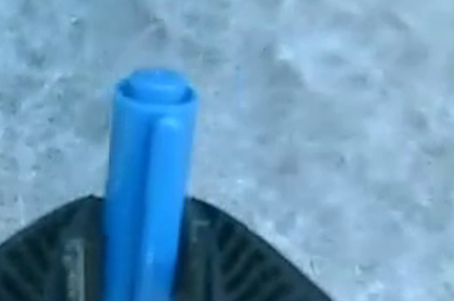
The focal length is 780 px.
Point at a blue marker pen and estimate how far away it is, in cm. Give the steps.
Pixel: (155, 99)
Endpoints: (102, 274), (172, 282)
Size in pixels = √((172 − 102)² + (282 − 274)²) = 70 px
Physical size ≈ 1.1 cm
Depth = focal length × physical size / size in pixels = 780 × 1.1 / 70 = 12.3 cm
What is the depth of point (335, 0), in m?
0.162
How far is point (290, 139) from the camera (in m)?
0.169
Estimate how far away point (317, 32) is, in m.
0.164
